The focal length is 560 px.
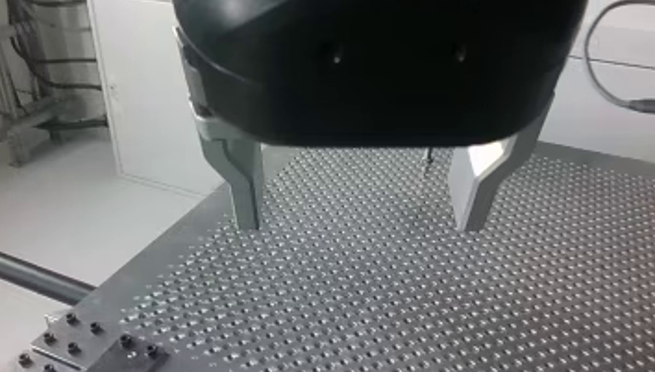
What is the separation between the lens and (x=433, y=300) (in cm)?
61.7

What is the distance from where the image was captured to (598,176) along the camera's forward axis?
87.9 centimetres

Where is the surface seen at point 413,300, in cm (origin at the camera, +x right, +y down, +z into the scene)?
(9.4, 12.6, 61.5)

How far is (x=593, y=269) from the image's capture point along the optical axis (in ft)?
2.224

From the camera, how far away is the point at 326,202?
780 millimetres

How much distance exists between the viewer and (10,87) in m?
2.194

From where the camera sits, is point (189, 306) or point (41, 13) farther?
point (41, 13)

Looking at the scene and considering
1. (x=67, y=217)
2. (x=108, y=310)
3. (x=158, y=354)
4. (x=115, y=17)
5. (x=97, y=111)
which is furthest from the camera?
(x=97, y=111)

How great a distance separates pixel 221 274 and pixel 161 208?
1.515 m

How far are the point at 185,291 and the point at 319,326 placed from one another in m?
0.152

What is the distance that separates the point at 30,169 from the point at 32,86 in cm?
35.1

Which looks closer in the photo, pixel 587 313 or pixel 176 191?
pixel 587 313

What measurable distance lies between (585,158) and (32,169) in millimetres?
2094

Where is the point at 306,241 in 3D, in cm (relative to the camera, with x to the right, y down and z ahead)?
(-2.7, 6.9, 69.8)

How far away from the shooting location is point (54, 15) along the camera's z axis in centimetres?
213.4

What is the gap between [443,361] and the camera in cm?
54.1

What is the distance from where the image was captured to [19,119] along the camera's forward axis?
88.01 inches

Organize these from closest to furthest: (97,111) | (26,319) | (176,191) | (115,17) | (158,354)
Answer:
(158,354) → (26,319) → (115,17) → (176,191) → (97,111)

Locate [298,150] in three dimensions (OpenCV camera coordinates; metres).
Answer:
(-0.047, -0.057, 0.909)

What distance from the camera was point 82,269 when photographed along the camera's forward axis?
1756mm

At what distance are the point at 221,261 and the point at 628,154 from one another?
50.33 inches

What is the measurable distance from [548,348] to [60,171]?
2.152 meters

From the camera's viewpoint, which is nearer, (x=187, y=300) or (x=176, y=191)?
(x=187, y=300)
